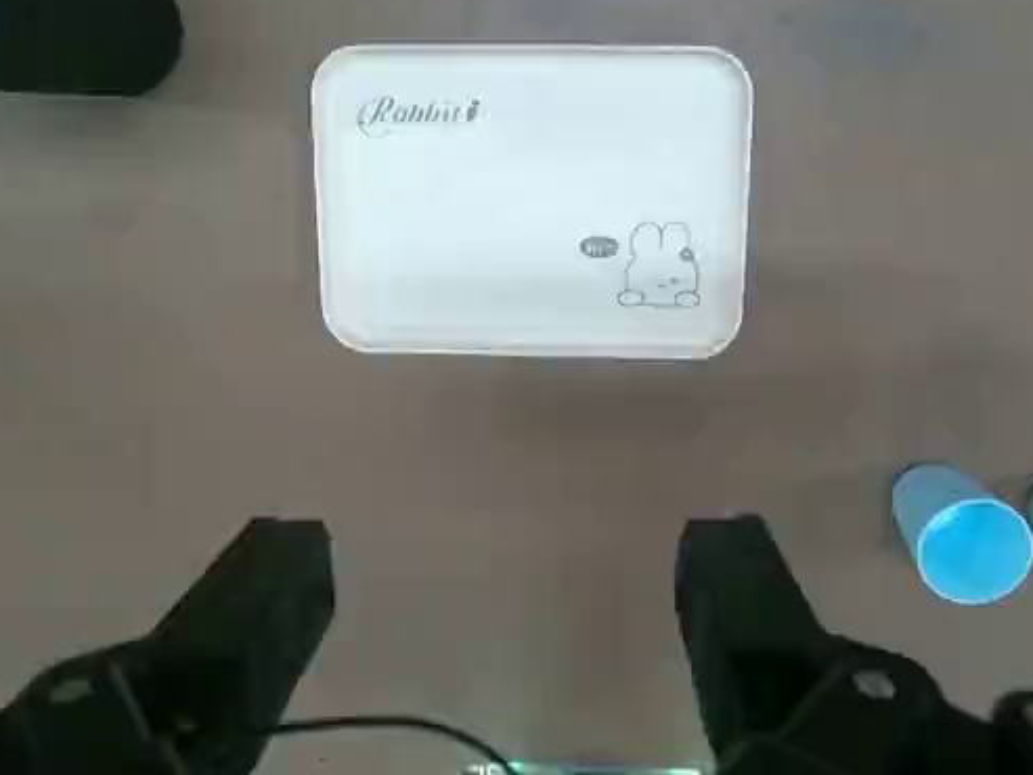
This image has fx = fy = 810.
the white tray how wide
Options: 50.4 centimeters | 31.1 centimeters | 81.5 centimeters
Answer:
31.1 centimeters
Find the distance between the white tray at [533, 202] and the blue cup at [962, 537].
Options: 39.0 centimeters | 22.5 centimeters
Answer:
39.0 centimeters
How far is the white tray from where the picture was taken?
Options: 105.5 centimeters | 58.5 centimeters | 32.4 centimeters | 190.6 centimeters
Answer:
58.5 centimeters
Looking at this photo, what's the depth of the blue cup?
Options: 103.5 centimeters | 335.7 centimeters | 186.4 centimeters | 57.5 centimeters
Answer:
57.5 centimeters
